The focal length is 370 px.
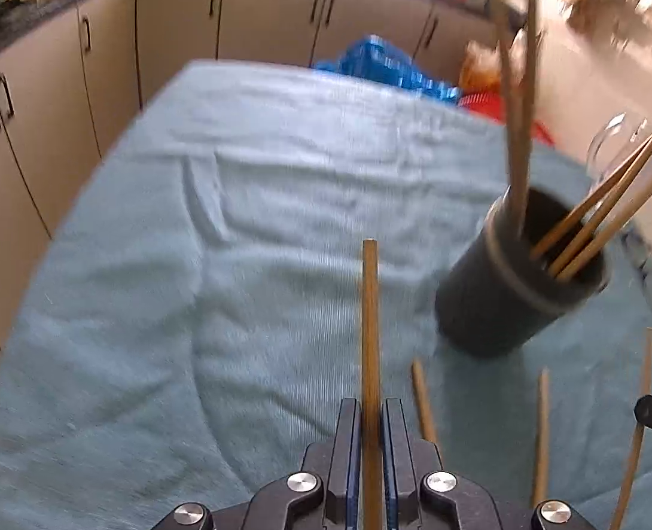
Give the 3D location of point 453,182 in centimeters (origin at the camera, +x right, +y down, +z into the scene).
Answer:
(12.8, -8.8, 35.6)

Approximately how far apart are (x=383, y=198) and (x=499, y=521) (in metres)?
0.28

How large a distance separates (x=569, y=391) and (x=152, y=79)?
5.458ft

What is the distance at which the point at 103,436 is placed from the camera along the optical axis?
0.16 metres

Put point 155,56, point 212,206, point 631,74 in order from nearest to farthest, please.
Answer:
point 212,206 < point 631,74 < point 155,56

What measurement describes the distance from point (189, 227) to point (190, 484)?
0.18 meters

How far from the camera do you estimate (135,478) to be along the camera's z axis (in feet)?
0.50

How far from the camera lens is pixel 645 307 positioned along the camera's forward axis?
1.029ft

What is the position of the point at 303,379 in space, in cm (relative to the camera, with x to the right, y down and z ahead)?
(-1.4, 6.6, 20.6)

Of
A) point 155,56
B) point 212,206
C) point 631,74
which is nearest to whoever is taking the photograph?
point 212,206

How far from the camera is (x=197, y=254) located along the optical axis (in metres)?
0.25

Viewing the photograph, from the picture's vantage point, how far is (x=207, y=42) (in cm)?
117.0

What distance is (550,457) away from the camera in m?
0.19

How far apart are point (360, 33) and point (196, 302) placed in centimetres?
127.3

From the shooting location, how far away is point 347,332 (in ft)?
0.76

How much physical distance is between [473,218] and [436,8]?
1.14 meters

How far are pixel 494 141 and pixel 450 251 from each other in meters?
0.25

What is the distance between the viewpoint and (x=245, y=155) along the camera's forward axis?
0.32 meters

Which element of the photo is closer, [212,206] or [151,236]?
[151,236]

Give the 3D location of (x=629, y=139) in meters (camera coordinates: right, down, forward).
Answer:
(0.412, -0.198, 0.364)

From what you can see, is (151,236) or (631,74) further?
(631,74)

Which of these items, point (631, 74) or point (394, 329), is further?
point (631, 74)

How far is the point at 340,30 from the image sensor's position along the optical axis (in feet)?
3.72
